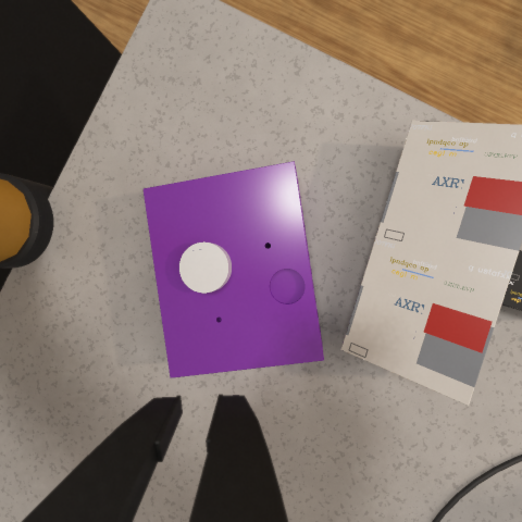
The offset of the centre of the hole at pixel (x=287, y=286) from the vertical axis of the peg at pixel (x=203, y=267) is 6 centimetres.
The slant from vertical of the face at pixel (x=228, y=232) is 90 degrees.
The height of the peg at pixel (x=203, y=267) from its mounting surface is 1 centimetre.
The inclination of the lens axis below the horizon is 81 degrees.
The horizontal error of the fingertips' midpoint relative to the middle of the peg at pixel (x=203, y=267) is 6 centimetres.
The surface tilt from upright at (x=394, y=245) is 65 degrees.
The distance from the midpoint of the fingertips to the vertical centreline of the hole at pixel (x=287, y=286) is 2 centimetres.
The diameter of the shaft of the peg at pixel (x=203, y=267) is 4 centimetres.
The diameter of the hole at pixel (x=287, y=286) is 3 centimetres.
